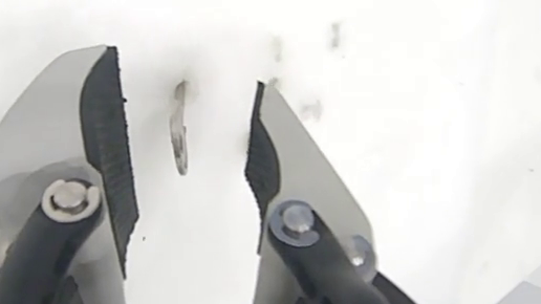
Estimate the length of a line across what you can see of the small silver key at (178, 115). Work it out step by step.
Actual size ~ 2.9 cm
Endpoints: (178, 83), (178, 173)
Size in pixels = 173 - 83 = 90 px
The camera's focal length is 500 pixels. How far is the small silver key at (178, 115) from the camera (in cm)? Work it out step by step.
Depth = focal length * actual size / size in pixels = 500 * 2.9 / 90 = 16.1 cm
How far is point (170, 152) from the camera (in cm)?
16.1
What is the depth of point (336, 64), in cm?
18.1
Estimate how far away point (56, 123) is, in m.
0.104
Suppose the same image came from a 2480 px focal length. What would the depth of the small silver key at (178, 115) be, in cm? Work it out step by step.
Depth = focal length * actual size / size in pixels = 2480 * 2.9 / 90 = 79.9 cm
